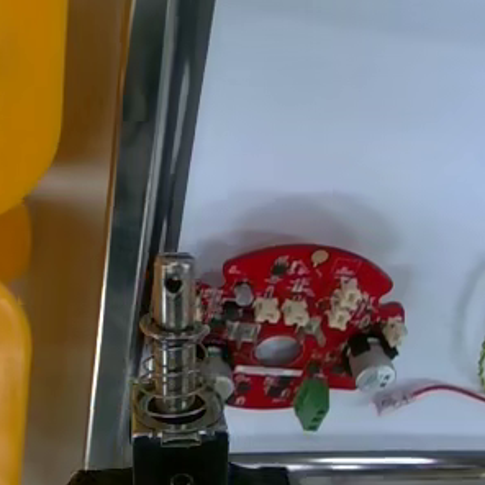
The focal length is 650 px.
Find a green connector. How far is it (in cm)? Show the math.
Pixel: (312, 402)
Edges: (311, 377), (311, 430)
Size in pixels = 430 - 377 = 53 px
Physical size ≈ 2.1 cm
Distance from the camera = focal length × physical size / size in pixels = 650 × 2.1 / 53 = 25.8 cm
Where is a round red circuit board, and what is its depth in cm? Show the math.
Pixel: (274, 321)
Edges: (212, 345), (381, 299)
Size in pixels = √((381 - 212)² + (345 - 299)²) = 175 px
Physical size ≈ 6.6 cm
Distance from the camera = focal length × physical size / size in pixels = 650 × 6.6 / 175 = 24.5 cm
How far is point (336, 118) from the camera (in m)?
0.223
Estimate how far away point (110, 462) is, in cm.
24.2
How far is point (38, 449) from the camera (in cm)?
27.1
